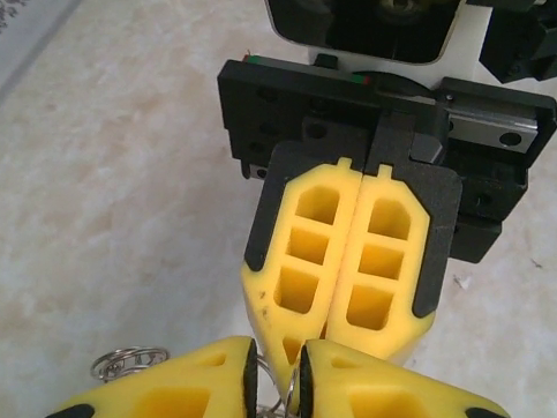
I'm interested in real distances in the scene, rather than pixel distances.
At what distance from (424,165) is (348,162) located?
0.020 m

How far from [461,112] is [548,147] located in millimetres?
344

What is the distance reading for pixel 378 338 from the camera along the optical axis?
111 mm

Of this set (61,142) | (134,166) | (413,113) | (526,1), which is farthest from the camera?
(61,142)

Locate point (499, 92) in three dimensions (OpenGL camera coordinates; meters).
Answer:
(0.067, 0.035, -0.136)

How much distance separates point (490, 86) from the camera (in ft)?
0.450

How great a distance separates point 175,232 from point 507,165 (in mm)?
352

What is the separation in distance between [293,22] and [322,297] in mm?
67

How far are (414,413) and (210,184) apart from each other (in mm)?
414

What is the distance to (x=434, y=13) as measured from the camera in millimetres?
91

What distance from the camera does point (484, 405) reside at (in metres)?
0.067

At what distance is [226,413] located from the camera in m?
0.065

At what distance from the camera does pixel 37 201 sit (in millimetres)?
502

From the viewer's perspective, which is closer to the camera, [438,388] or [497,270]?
[438,388]

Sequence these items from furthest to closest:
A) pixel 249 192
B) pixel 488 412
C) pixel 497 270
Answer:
pixel 249 192 → pixel 497 270 → pixel 488 412

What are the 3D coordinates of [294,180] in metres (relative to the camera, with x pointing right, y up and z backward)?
(0.004, 0.008, -0.125)

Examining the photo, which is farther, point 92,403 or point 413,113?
point 413,113

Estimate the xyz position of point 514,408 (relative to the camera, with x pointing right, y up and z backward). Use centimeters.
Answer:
(16.8, -14.1, -32.4)

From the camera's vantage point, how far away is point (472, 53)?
0.127 meters

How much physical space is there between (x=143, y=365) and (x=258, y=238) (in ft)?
1.031

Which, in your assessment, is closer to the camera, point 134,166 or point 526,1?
point 526,1

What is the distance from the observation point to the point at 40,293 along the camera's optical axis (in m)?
0.443

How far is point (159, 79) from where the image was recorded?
1.848 feet
